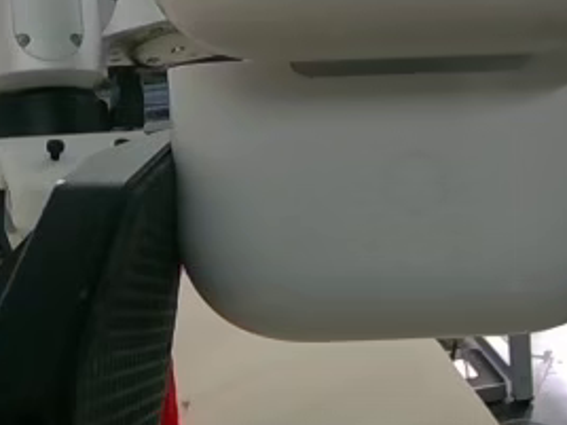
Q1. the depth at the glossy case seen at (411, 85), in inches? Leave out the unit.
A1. 3.2

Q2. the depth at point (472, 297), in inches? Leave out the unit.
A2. 3.4

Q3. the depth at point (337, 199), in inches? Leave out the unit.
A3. 3.4

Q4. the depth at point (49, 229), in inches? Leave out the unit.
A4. 2.9

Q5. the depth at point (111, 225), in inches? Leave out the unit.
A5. 2.9

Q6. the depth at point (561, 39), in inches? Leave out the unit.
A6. 2.9

